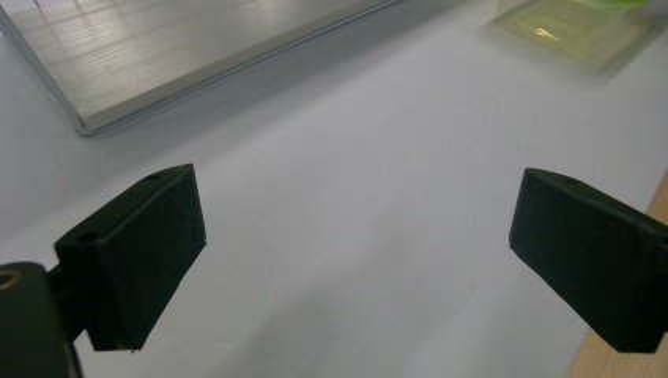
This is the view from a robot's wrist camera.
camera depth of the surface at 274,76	9.7 inches.
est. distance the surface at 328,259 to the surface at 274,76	5.8 inches.
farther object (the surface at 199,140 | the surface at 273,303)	The surface at 199,140.
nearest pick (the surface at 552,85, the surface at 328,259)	The surface at 328,259.
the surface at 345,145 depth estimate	8.2 inches.
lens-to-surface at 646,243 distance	2.5 inches.
